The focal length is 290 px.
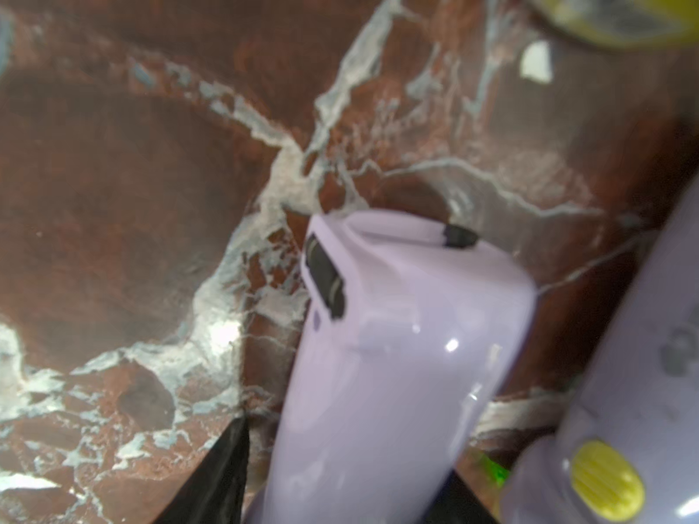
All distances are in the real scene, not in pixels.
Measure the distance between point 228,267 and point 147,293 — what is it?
23 millimetres

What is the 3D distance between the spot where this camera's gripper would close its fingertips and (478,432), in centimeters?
5.2

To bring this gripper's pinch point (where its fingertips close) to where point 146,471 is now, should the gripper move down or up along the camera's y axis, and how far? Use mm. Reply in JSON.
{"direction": "down", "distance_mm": 22}

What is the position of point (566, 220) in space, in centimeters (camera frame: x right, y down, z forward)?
(5.0, -0.9, 7.4)

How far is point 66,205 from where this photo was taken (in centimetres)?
6.1

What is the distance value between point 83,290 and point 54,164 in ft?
0.098

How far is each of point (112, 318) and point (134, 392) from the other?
2.7cm

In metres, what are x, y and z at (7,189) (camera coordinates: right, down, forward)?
(-0.076, -0.015, 0.058)

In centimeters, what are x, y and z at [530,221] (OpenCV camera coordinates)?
(4.2, -0.9, 7.4)

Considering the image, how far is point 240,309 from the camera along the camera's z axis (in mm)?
77

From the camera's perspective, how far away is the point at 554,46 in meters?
0.059

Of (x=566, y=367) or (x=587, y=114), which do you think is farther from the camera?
(x=566, y=367)

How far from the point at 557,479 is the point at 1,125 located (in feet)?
0.499

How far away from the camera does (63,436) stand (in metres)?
0.092

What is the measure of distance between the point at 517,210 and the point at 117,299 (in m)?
0.102

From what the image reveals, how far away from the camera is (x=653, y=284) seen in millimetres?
68

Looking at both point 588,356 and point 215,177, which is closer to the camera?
point 215,177

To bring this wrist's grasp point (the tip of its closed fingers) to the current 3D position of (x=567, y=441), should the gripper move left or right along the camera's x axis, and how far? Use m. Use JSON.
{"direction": "right", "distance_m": 0.065}

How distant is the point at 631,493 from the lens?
0.229ft

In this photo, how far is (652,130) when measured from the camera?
0.221 ft

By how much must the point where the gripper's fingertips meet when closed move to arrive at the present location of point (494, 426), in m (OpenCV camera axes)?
(0.056, 0.000, 0.008)

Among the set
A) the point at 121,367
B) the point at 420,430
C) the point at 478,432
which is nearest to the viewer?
the point at 420,430

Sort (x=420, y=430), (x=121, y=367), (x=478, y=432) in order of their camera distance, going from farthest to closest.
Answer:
(x=478, y=432), (x=121, y=367), (x=420, y=430)

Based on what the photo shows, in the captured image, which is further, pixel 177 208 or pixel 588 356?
pixel 588 356

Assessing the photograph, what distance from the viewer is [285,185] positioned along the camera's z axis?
2.54 inches

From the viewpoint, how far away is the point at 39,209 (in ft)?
0.200

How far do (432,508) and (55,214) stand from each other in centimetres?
10.6
